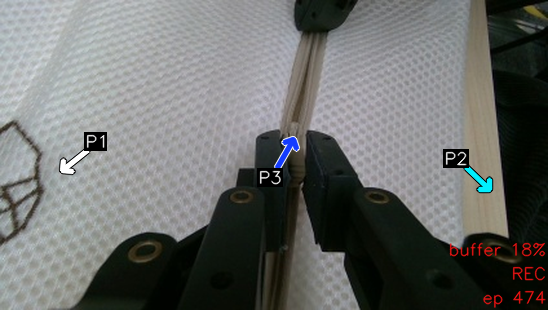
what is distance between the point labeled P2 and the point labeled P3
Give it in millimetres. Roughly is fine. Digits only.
101
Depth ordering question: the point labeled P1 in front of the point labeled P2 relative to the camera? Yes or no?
Yes
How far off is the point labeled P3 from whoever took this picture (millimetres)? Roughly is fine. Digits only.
110
